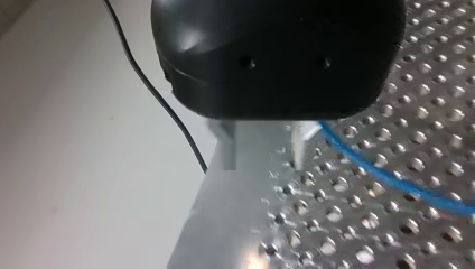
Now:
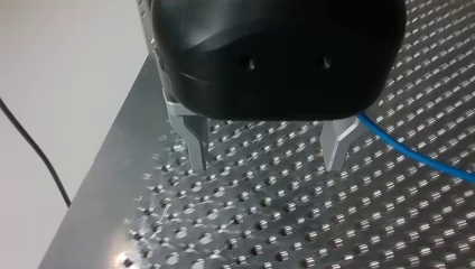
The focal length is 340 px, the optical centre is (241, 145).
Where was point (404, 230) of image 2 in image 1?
out of view
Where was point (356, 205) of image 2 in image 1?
out of view
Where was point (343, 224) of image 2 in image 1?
out of view
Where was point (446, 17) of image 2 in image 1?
out of view
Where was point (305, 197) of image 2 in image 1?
out of view
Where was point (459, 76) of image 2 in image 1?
out of view
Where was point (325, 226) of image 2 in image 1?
out of view
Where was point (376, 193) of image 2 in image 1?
out of view
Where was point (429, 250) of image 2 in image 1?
out of view
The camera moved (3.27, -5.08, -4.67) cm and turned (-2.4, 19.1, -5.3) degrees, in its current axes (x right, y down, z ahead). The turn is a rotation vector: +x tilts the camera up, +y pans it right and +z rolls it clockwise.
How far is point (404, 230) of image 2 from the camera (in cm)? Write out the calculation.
In image 1: out of view, so can't triangulate
Depth by eye: about 27.8 cm
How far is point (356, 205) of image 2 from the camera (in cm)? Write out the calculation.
In image 1: out of view, so can't triangulate
Depth by eye: about 28.7 cm
